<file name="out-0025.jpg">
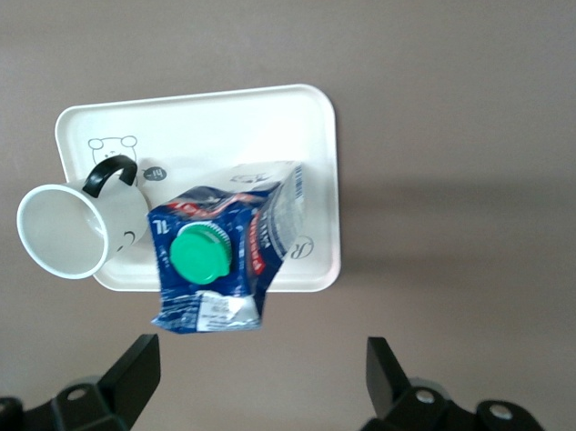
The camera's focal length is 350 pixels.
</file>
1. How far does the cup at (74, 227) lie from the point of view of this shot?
15.2 inches
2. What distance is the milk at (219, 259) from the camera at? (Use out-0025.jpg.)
7.2 inches
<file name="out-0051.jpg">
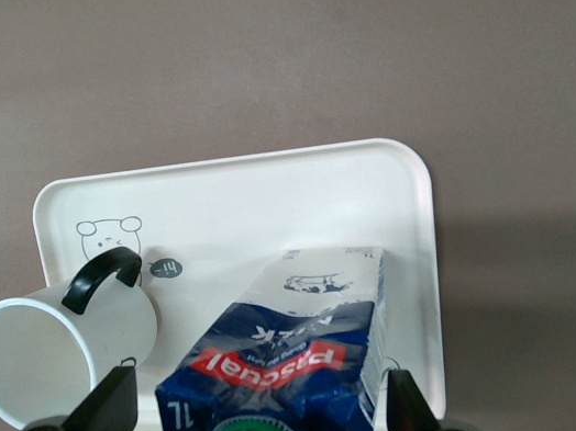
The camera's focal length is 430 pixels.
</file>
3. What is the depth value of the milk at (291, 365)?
5.6 inches
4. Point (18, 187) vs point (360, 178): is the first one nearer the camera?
nope
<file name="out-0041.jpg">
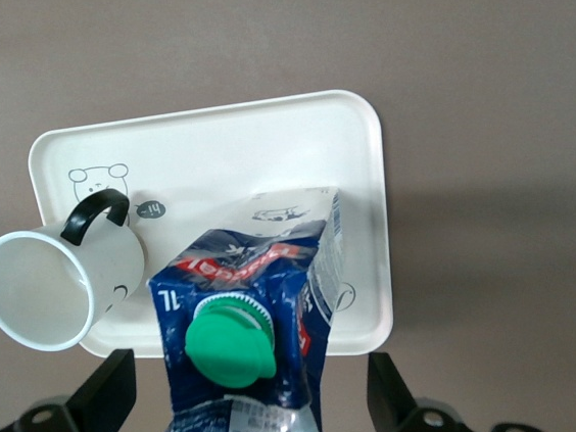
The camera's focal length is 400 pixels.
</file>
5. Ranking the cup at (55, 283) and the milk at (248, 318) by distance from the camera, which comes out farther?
the cup
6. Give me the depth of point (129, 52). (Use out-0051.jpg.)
12.3 inches
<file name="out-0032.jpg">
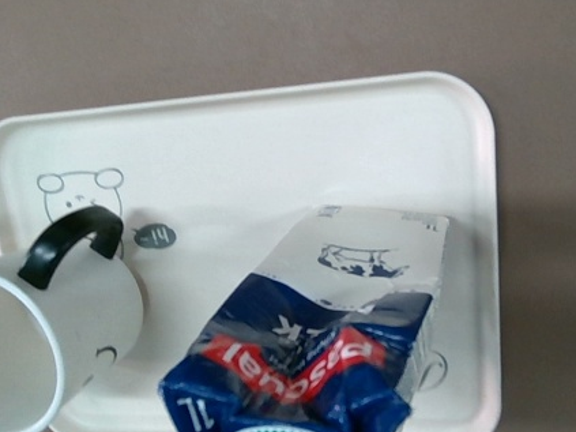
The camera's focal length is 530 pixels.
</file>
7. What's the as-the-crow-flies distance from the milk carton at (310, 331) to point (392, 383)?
1.4 inches
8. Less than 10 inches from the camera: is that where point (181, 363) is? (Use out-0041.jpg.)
yep
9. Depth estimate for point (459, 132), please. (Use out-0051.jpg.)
10.8 inches
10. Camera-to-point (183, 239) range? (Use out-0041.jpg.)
13.7 inches
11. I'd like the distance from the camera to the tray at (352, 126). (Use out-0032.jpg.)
11.2 inches
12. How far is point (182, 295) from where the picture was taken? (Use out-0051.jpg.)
13.0 inches
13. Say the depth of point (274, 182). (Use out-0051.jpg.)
11.9 inches
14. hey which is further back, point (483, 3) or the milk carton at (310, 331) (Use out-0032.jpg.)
point (483, 3)
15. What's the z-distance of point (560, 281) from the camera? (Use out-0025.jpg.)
14.2 inches
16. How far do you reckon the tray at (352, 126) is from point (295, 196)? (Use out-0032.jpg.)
2.0 inches
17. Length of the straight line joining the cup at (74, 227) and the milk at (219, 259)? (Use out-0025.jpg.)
11.2 inches
